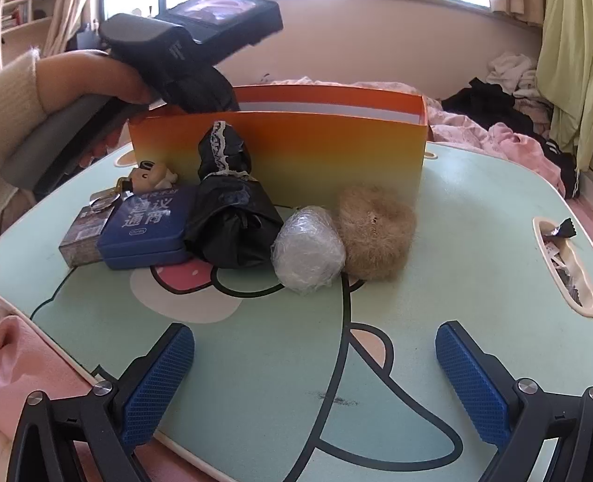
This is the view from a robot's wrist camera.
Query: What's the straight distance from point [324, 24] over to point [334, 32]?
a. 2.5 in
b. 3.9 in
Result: a
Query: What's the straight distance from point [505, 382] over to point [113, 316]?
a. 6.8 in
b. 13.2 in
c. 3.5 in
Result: a
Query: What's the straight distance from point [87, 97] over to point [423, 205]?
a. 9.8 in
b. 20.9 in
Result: a
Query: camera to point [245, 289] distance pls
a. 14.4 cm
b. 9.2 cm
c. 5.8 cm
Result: a
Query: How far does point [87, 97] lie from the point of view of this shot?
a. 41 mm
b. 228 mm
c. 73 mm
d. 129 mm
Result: d
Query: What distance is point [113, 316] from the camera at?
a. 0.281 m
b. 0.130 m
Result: b
